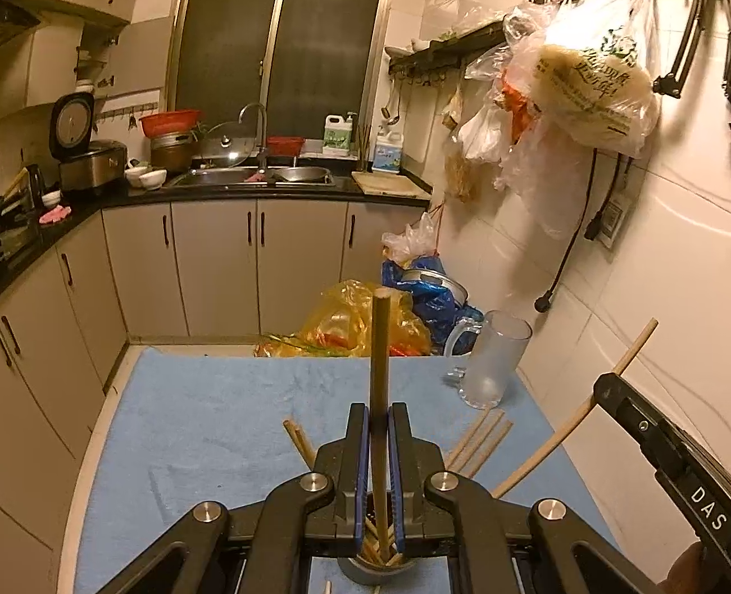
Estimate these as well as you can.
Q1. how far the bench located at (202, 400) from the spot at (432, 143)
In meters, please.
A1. ~1.278 m

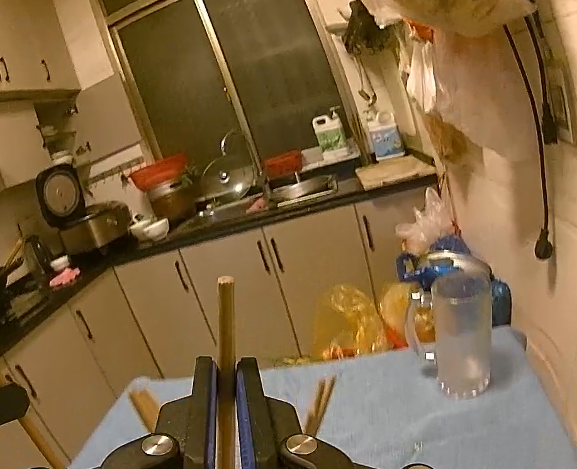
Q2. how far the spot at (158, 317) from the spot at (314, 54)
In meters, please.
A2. ~1.515 m

